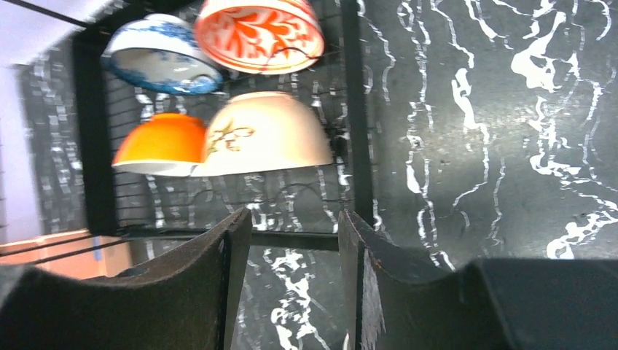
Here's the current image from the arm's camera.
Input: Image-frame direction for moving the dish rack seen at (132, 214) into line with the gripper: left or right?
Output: Right.
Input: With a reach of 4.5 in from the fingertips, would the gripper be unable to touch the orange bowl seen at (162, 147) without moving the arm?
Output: Yes.
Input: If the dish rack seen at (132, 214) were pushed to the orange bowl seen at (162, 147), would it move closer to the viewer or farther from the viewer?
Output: Closer.
